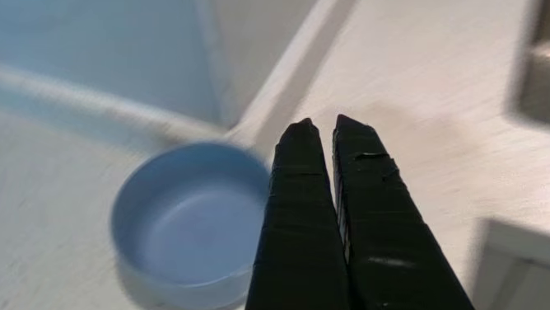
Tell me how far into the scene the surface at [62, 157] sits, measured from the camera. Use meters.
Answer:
0.487 m.
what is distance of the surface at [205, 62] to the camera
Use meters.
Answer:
0.415 m.
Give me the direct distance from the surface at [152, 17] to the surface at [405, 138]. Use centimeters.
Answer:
24.2 cm.
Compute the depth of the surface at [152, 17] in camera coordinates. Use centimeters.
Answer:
40.1 cm.
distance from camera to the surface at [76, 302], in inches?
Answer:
15.4 in.
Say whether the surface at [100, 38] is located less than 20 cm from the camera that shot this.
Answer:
No.
